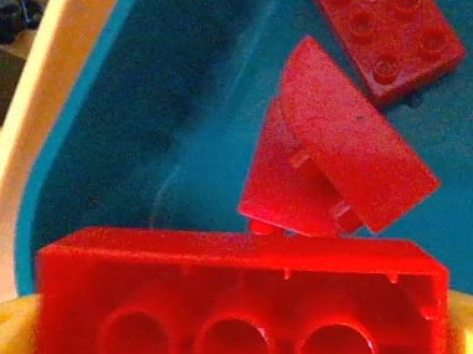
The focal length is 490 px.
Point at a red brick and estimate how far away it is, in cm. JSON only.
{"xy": [241, 311], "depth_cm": 6.7}
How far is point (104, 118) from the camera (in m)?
0.145
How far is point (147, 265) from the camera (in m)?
0.074
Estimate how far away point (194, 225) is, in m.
0.185
